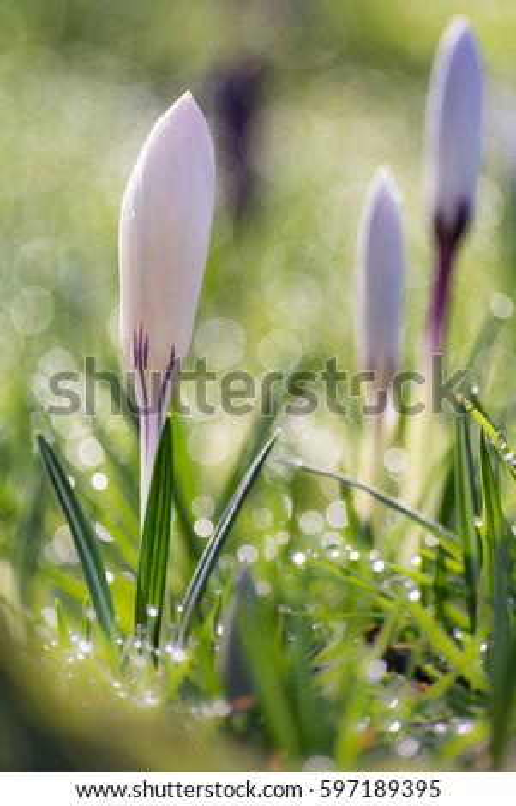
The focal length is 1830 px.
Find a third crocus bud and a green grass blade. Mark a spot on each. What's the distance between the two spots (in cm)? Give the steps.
Third crocus bud: pixel (163, 261), depth: about 32.5 cm
Green grass blade: pixel (498, 609), depth: about 31.0 cm
Offset across the image: about 8.3 cm
Depth offset = 32.5 - 31.0 = 1.5 cm
Distance = sqrt(offset across the image^2 + depth offset^2) = sqrt(8.3^2 + 1.5^2) = 8.4 cm
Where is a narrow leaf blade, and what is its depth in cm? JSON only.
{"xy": [220, 539], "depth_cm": 32.9}
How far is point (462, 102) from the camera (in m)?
0.39
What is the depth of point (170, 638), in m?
0.33
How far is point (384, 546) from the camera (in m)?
0.38
